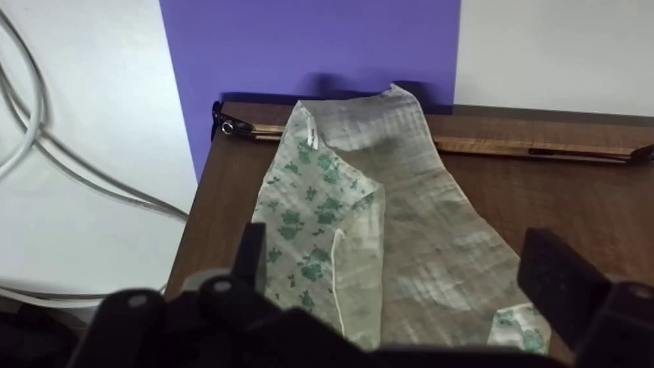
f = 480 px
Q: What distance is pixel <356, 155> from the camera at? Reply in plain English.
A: 38.8 cm.
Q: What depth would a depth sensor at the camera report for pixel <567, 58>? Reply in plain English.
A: 42.0 cm.
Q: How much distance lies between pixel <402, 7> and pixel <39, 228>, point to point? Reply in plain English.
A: ~45.5 cm
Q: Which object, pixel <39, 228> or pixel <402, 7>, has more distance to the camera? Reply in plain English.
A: Pixel <39, 228> is more distant.
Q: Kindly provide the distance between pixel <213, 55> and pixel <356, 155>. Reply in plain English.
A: roughly 16.1 cm
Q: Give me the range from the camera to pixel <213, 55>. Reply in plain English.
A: The camera is 42.6 cm from pixel <213, 55>.
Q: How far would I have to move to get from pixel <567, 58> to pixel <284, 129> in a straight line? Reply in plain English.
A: Approximately 25.1 cm.
